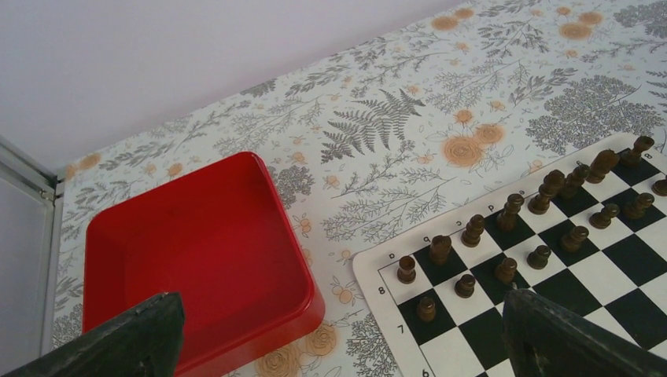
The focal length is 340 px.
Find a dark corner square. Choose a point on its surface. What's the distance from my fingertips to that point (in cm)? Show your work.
Where the fingertips would meet: at (341, 310), depth ≈ 9.5 cm
Dark corner square: at (427, 330), depth ≈ 28.5 cm
Ahead = object depth - fingertip depth = 28.5 - 9.5 = 19.0 cm
Right of the fingertips ≈ 7.6 cm
Down from the fingertips ≈ 8.6 cm
Distance = √(ahead² + right² + down²) = √(19.0² + 7.6² + 8.6²) = 22.2 cm
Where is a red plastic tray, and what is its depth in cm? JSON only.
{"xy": [195, 239], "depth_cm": 36.9}
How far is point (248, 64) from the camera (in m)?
0.502
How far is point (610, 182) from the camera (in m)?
0.336
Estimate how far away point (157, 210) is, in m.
0.369
